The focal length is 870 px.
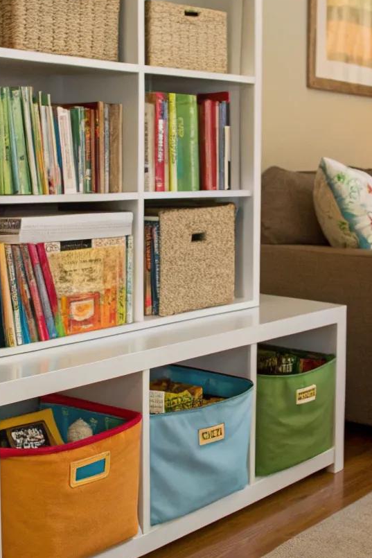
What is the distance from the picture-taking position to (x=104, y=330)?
2113 mm

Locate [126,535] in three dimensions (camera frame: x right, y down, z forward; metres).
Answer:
(-0.13, 0.56, 1.95)

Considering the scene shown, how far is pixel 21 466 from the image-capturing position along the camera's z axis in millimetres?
1742

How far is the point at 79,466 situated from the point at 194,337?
463 mm

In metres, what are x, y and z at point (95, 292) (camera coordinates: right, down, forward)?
(-0.22, 0.03, 2.10)

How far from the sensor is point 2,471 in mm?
1740

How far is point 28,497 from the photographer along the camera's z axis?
5.75 ft

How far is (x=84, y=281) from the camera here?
6.81ft

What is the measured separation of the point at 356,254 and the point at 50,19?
52.6 inches

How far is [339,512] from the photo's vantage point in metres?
2.31

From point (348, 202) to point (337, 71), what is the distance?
105 cm

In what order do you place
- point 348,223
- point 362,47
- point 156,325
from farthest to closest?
1. point 362,47
2. point 348,223
3. point 156,325

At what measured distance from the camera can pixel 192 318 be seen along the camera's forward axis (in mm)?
2356

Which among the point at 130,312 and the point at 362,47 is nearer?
the point at 130,312

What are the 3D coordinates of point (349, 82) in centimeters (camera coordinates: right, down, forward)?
(74, -89, 388)

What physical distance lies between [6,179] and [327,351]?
1.15 metres

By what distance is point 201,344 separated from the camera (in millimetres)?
2116

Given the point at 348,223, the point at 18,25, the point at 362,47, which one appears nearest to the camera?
the point at 18,25

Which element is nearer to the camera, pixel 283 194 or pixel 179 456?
pixel 179 456

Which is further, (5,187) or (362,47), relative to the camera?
(362,47)

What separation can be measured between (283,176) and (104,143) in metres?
1.23

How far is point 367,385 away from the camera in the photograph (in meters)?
2.86

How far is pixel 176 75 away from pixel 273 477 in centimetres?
112
